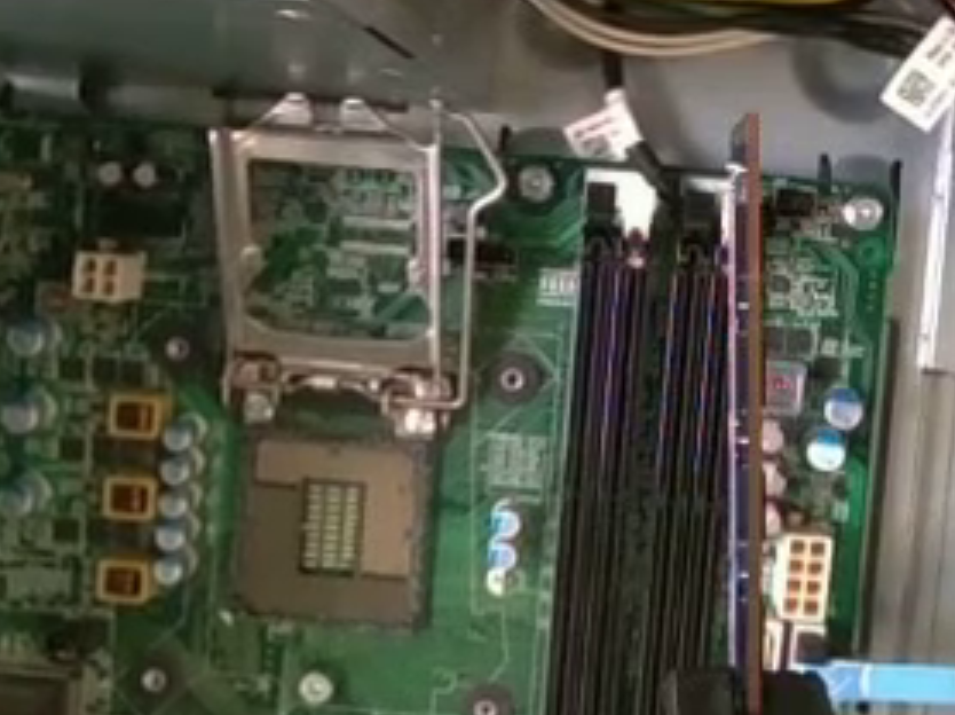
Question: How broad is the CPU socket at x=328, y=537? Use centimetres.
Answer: 4

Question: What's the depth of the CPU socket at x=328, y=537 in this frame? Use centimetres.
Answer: 30

